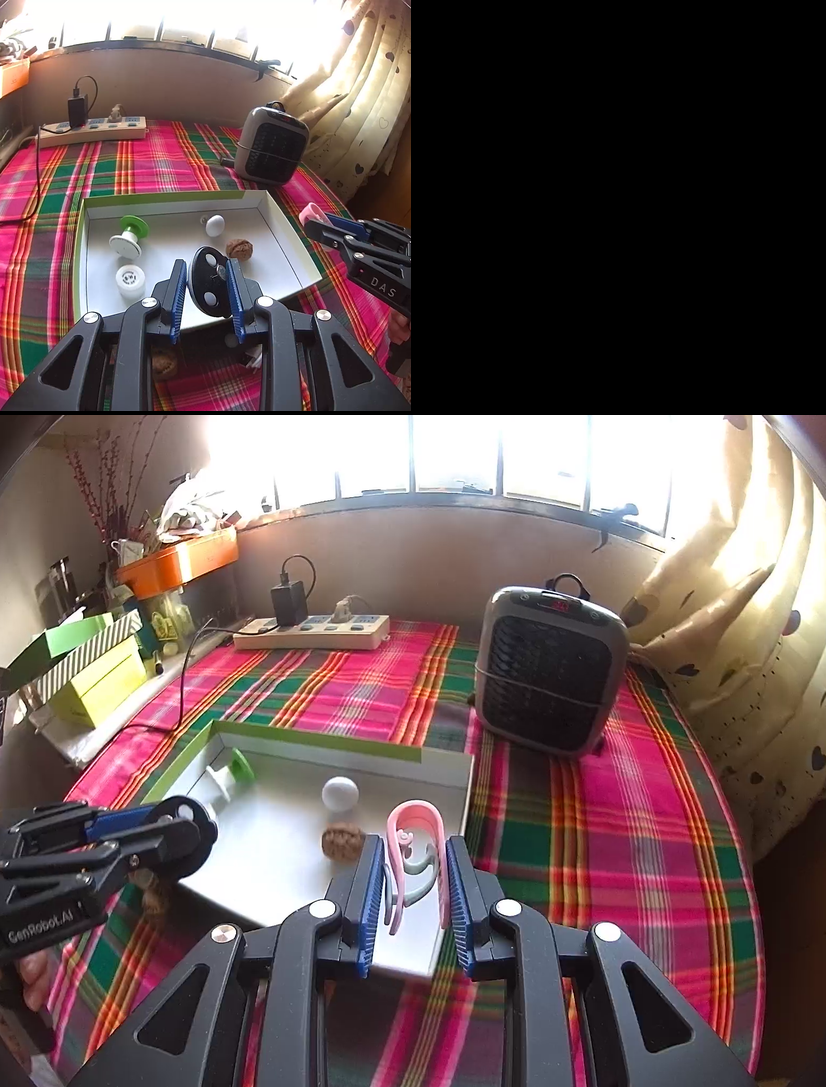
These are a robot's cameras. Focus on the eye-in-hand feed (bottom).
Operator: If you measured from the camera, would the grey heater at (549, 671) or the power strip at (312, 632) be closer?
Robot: The grey heater.
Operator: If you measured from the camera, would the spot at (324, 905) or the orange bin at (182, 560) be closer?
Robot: The spot at (324, 905).
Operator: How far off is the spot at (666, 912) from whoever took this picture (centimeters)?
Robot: Around 15.6 cm.
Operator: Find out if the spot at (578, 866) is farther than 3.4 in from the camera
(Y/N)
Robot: Y.
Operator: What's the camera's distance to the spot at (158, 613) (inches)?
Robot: Around 18.1 in.
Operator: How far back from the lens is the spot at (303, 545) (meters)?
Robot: Around 0.499 m.
